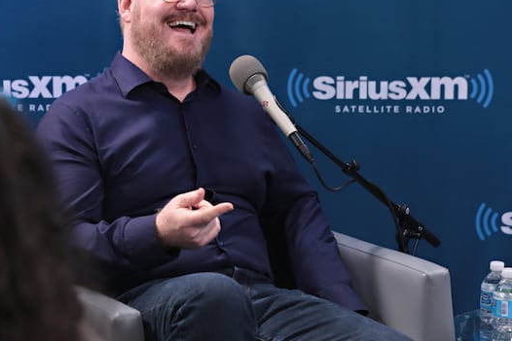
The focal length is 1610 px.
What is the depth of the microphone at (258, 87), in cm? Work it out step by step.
Edge pixels: (228, 70), (312, 156)
Real size across the line of sight ≈ 35.3 cm
Size in the image = √((312 − 228)² + (156 − 70)²) = 120 px
Distance = focal length × real size ÷ size in the image = 1610 × 35.3 ÷ 120 = 473.6 cm
